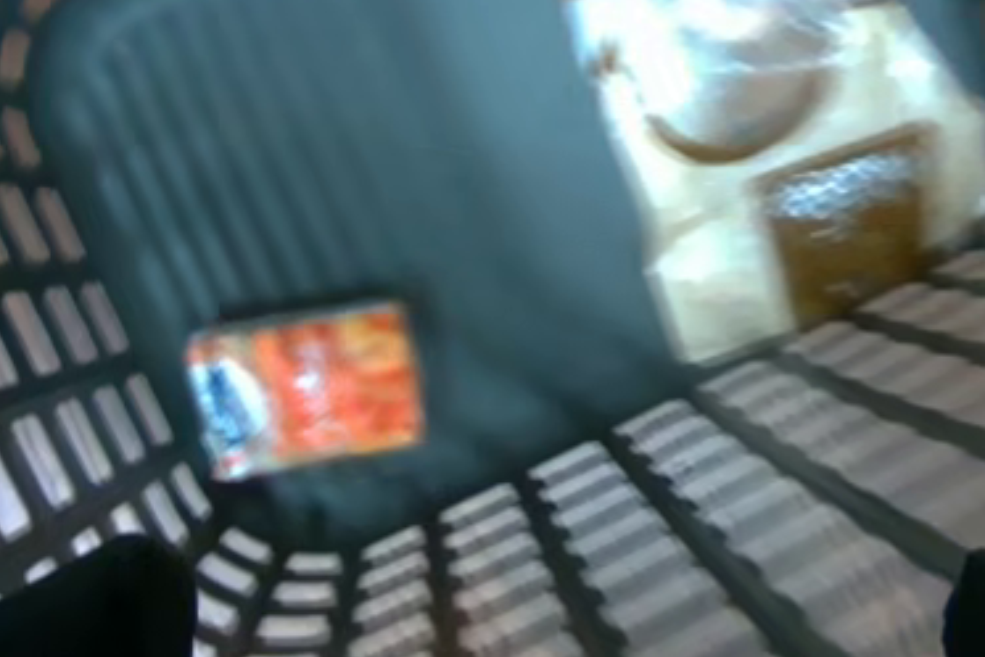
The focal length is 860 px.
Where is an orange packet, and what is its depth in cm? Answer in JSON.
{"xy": [307, 381], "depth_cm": 30.2}
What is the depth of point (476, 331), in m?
0.340
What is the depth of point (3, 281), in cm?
24.8
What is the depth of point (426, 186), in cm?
33.7
